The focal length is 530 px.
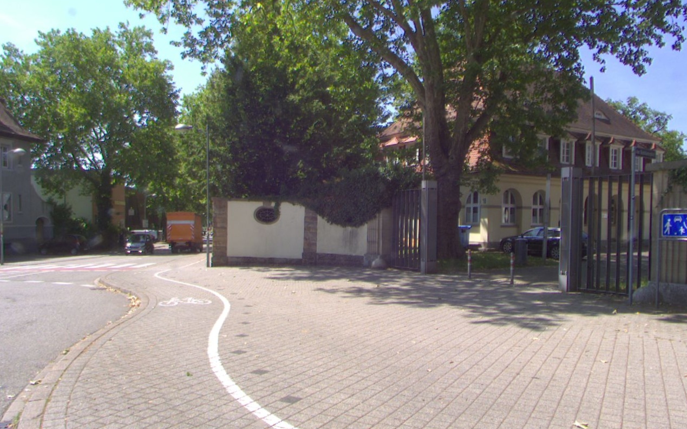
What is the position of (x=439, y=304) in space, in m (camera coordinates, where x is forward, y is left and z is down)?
(10.94, -1.97, 1.79)

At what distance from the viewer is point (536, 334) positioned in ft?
24.9

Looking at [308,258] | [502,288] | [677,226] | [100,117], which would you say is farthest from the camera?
[100,117]

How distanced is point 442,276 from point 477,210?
13290 millimetres

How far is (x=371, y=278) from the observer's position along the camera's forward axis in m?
16.4

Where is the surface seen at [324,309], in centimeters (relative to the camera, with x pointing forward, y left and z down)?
(991, 35, 172)

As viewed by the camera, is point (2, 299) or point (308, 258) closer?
point (2, 299)

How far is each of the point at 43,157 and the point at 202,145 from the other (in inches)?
1127

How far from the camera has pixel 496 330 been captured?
792cm

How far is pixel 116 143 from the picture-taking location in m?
44.9

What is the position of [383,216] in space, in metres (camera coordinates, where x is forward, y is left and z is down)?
(19.54, -1.44, 0.09)

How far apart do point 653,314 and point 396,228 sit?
416 inches

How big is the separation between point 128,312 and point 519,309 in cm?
764

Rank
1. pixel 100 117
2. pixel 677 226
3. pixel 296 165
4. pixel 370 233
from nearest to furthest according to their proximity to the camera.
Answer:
pixel 677 226
pixel 370 233
pixel 296 165
pixel 100 117

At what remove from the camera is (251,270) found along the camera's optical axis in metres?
19.3

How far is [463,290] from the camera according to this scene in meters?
13.6

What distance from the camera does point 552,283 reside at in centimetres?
1528

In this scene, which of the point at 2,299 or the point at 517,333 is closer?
the point at 517,333

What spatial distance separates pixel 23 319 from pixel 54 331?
157 cm

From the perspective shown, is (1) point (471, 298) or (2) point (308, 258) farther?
(2) point (308, 258)

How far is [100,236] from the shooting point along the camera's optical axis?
4493 centimetres

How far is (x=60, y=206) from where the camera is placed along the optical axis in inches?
1729

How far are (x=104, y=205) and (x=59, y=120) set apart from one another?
342 inches
